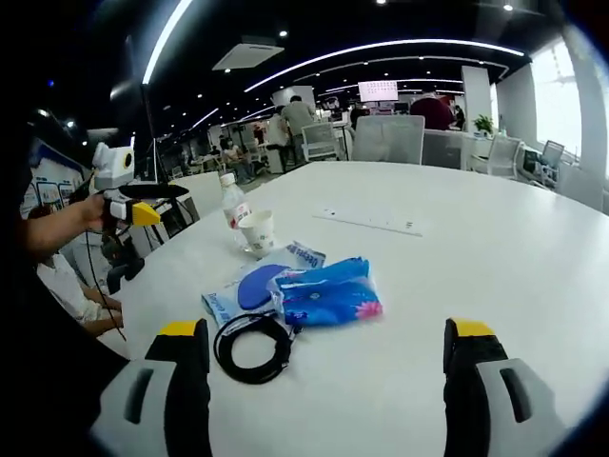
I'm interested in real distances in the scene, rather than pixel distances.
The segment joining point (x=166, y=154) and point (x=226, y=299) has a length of 590.9 centimeters.
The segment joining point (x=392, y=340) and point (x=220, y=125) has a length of 647.3 centimeters.
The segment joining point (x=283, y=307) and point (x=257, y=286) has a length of 10.1 centimeters.
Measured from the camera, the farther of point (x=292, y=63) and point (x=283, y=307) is point (x=292, y=63).
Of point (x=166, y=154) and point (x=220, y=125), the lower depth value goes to point (x=166, y=154).
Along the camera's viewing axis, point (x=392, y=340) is 22.0 centimeters out.
